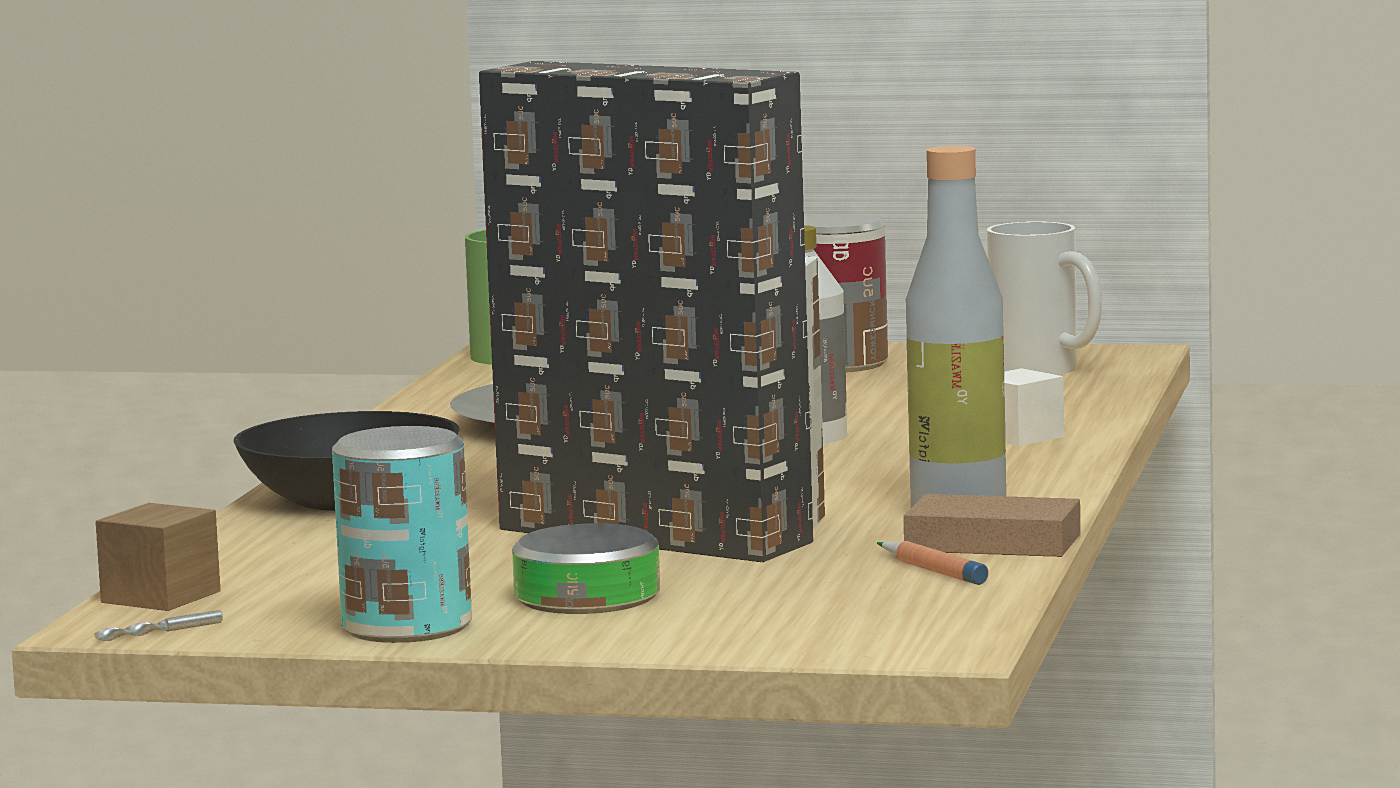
Prompt: Let me know the depth of the can near (402, 533). Report lengths in m. Tell me briefly.
Response: 2.15 meters from the camera.

Prompt: Distance from camera to the spot at (1048, 425): does it exceed 3.8 meters?
Response: no

Prompt: How far off is the spot at (922, 702) from the box near (649, 302)? Report lengths in m. Tell me briefly.
Response: Looks like 0.37 meters.

Prompt: How far away from the viewer does the block near (1033, 406) sit? Report lengths in m. Tell me briefly.
Response: The block near (1033, 406) sits about 2.62 meters away.

Prompt: Please tell me the depth of the box near (649, 302) as seen from the camera. Report lengths in m. Tell me briefly.
Response: I'd say 2.33 meters.

Prompt: Camera distance of the spot at (690, 537)? Report lengths in m. Tell me briefly.
Response: 2.35 meters or so.

Prompt: Looking at this photo, what's the depth of the spot at (517, 83)? Report lengths in m. Tell me briefly.
Response: Looks like 2.36 meters.

Prompt: At what distance from the camera does the spot at (966, 339) appear? Report lengths in m. Tell me briefly.
Response: The depth is 2.37 meters.

